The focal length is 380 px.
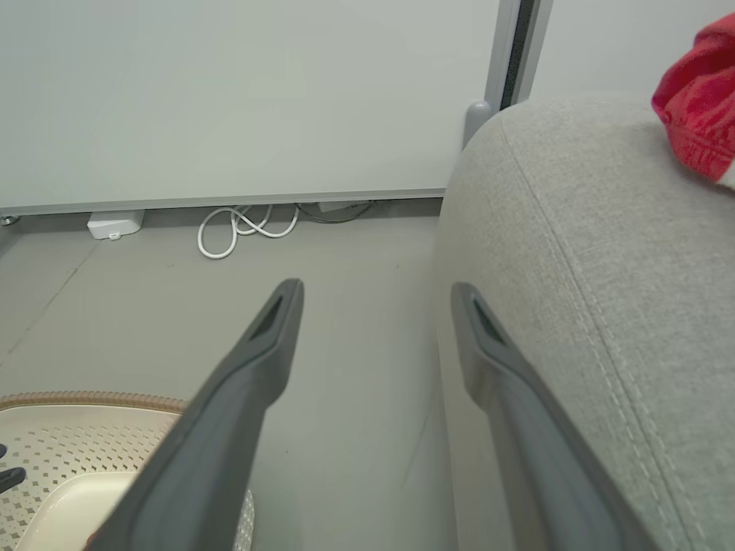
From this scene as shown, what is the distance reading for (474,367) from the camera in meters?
0.08

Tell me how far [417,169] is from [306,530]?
1.840ft

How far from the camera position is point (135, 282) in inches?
26.08

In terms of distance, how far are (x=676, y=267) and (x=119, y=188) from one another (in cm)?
81.4

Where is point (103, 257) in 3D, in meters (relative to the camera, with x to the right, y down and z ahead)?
(-0.502, -0.034, 0.713)

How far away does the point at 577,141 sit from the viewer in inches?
9.89

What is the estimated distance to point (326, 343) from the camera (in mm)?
557

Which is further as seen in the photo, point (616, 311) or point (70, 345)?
point (70, 345)

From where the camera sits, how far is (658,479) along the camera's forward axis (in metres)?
0.12

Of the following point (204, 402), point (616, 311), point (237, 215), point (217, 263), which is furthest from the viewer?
point (237, 215)

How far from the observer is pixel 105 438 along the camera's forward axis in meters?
0.38

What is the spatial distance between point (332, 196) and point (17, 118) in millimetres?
525

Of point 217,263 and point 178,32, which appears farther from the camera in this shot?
point 217,263

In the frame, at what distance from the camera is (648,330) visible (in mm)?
145

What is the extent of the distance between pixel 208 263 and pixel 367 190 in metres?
0.32

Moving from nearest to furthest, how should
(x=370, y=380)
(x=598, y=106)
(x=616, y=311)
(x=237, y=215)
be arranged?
(x=616, y=311), (x=598, y=106), (x=370, y=380), (x=237, y=215)

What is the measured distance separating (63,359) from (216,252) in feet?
0.93

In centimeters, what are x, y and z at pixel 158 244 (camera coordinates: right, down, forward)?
(-40.7, -6.0, 73.3)

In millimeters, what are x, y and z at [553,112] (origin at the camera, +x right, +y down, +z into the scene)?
(152, -134, 296)

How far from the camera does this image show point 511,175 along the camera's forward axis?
0.865 ft

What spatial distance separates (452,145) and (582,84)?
21.7cm

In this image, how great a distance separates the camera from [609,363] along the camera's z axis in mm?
147

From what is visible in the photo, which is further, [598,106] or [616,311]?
[598,106]
